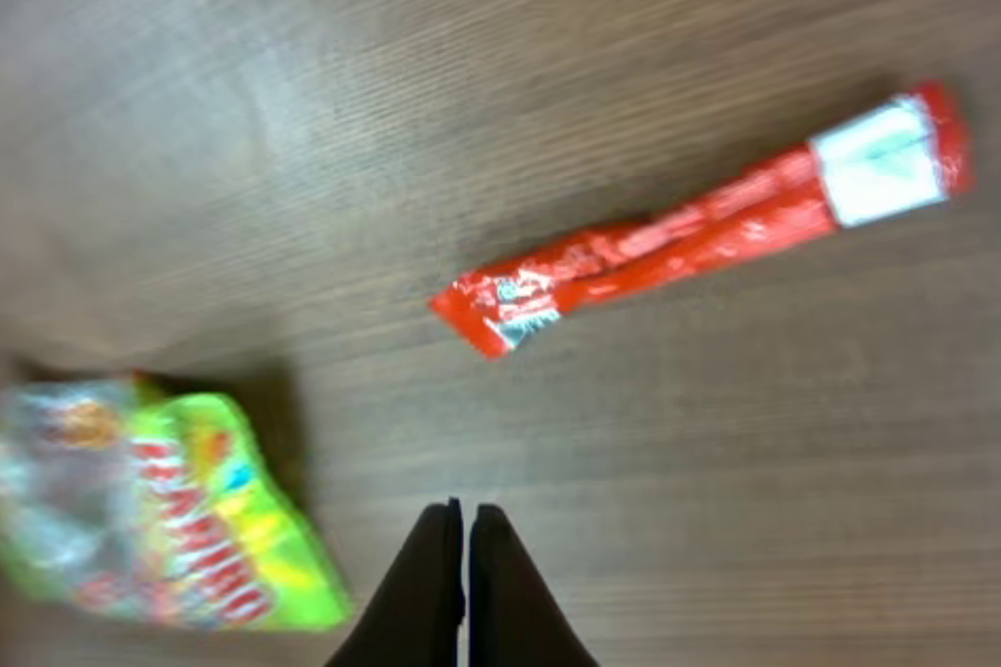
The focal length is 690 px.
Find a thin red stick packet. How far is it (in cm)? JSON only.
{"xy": [703, 240], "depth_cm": 20.6}
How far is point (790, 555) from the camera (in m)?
0.241
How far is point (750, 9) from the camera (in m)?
0.187
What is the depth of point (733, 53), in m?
0.192
